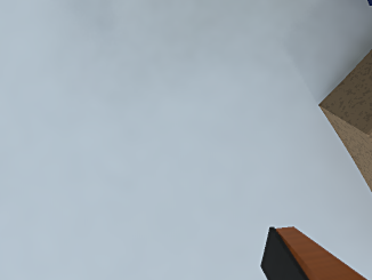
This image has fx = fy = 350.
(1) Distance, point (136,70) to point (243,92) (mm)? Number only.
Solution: 51
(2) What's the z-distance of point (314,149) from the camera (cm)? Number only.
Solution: 18.2
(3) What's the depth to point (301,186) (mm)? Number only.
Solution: 190
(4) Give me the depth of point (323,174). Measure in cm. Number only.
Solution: 19.0
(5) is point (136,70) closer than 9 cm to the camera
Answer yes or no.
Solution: no
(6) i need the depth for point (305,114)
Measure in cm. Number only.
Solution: 17.3
